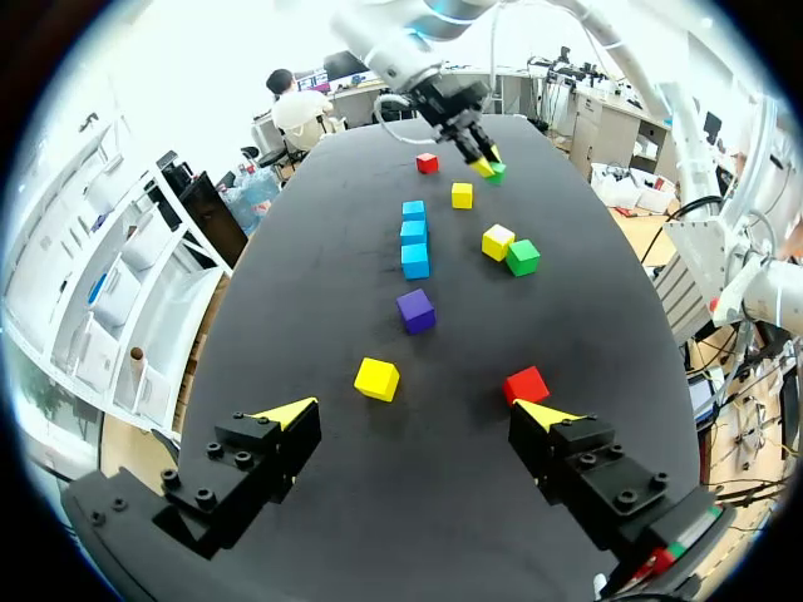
Operator: Before I pick it up, is the purple cube at [417, 310] wider than 1.9 centimeters? Write 1 for yes and 0 for no.
Robot: 1
Operator: Which has the larger depth value, the red cube at [525, 385] or the purple cube at [417, 310]?
Robot: the purple cube
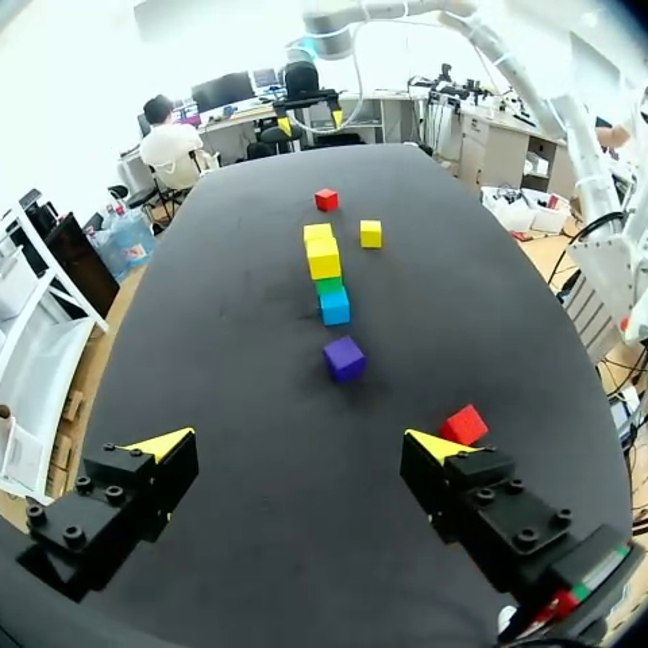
Operator: Which has the larger depth value, the red cube at [463, 428] or the small purple cube at [346, 361]?
Robot: the small purple cube
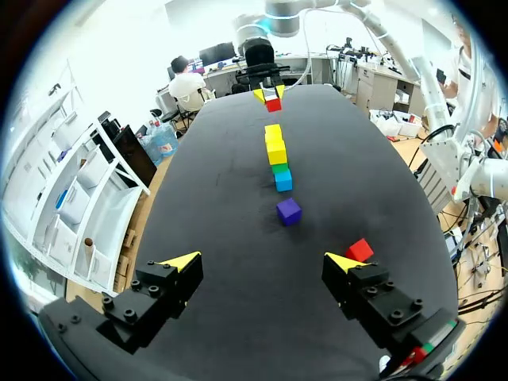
Operator: Which has the larger depth value, the small purple cube at [288, 209] or the red cube at [360, 252]?
Robot: the small purple cube
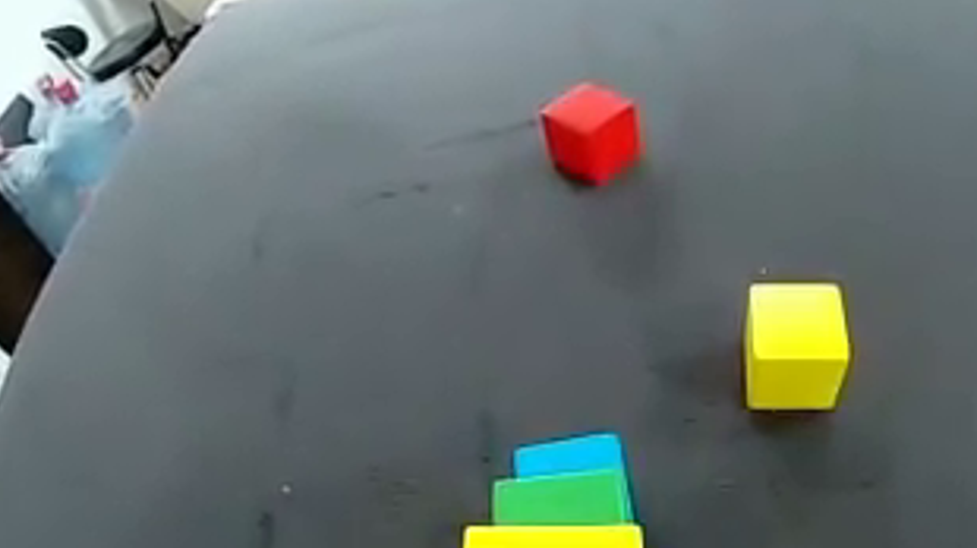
Operator: Which has the larger depth value, the red cube at [594, 127] or the green cube at [587, 499]?
Robot: the red cube
